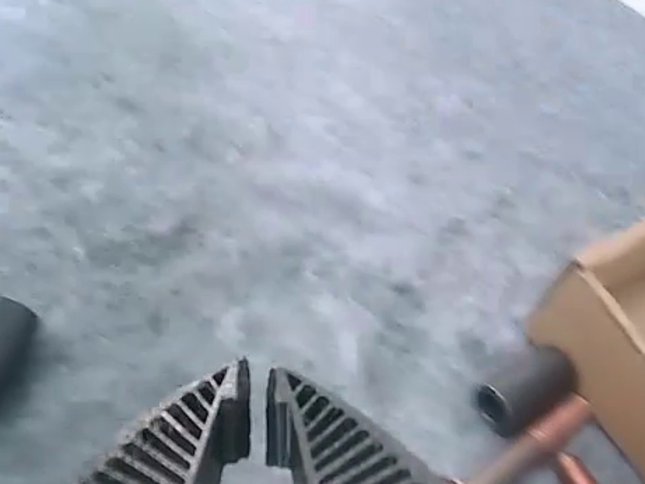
Can you tell how far the spot at pixel (586, 168) is from the camera (cm)? Just the number.
30.7
How far away from the viewer does the spot at pixel (175, 31) sit (cm)? Just the number.
30.6
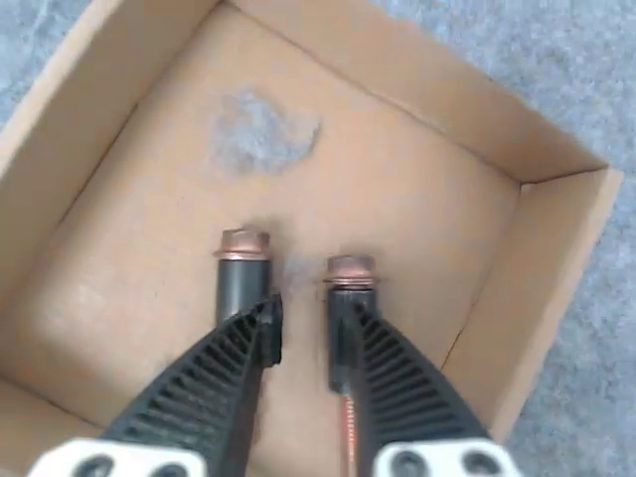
Can you tell how far the spot at pixel (49, 229) is from the camera (cm)? Just the number.
14.1
How far away from the viewer does the spot at pixel (64, 324) sit (cm)? Just the number.
14.9
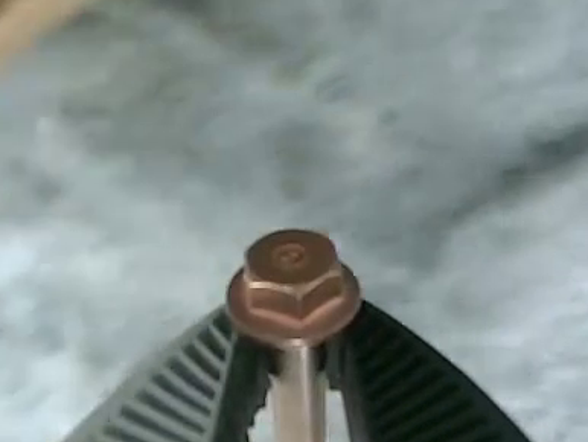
Can you tell how far the spot at pixel (238, 95) is from the camera (cm)? Just the number.
12.3
How far away from the viewer does the spot at pixel (28, 291) sit (cm)? Just the number.
14.9
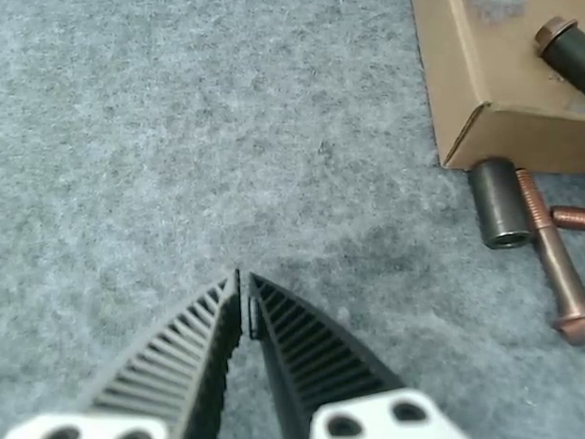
Can you tell how far the spot at pixel (55, 278) is from the camera (cm)? Just the number.
16.2
How far away from the viewer does the spot at pixel (55, 64) sit (cm)? Just the number.
20.9
